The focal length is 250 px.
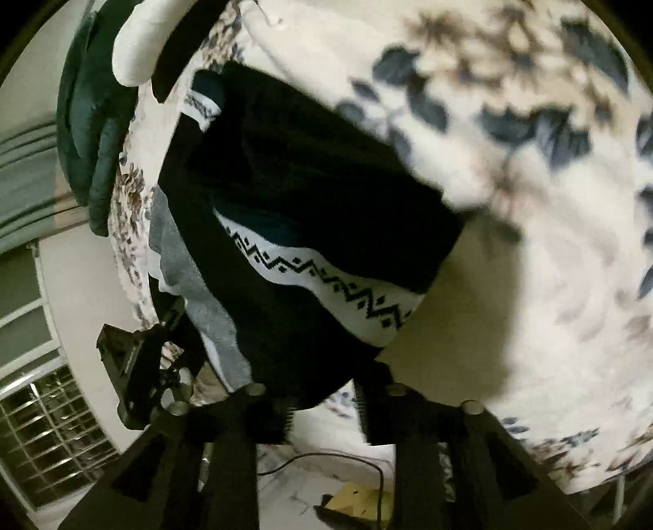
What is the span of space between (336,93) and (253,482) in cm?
16.9

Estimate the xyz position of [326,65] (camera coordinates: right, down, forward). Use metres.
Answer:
(0.001, -0.124, 0.110)

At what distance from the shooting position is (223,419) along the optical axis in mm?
60

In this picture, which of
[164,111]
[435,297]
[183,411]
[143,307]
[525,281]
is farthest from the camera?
[143,307]

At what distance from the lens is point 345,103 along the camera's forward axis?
0.12 m

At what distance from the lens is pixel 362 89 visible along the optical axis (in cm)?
10.7

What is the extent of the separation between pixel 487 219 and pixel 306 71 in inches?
5.38

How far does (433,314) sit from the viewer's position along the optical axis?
0.14 metres

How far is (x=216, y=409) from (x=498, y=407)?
0.17 m

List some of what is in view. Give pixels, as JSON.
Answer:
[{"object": "floor cable", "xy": [332, 455]}, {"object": "barred window", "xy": [53, 427]}]

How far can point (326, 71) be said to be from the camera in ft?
0.37

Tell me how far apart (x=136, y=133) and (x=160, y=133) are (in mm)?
209

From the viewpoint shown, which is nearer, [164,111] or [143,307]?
[164,111]

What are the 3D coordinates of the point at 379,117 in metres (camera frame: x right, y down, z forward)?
(0.028, -0.083, 0.110)

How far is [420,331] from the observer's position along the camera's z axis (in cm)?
14.7

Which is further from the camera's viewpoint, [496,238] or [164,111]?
[164,111]

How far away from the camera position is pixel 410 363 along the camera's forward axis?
157mm

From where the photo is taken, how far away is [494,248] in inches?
4.31
